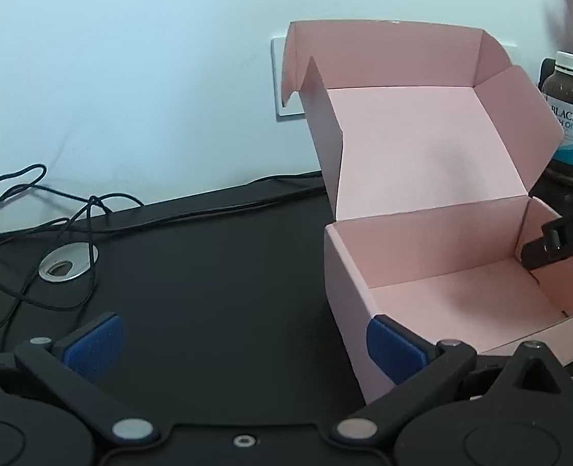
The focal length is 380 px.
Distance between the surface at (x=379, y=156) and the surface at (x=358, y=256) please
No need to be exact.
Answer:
7 centimetres
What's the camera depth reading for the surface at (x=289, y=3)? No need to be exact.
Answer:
37 centimetres
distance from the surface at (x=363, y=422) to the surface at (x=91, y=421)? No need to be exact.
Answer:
5 centimetres
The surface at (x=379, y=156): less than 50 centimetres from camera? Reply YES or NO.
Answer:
YES
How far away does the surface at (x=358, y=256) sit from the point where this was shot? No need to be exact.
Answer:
25 centimetres
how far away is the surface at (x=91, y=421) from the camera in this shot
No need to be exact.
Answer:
6 centimetres
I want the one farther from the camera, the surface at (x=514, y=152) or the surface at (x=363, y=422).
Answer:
the surface at (x=514, y=152)
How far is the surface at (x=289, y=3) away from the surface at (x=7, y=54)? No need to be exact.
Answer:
31 centimetres
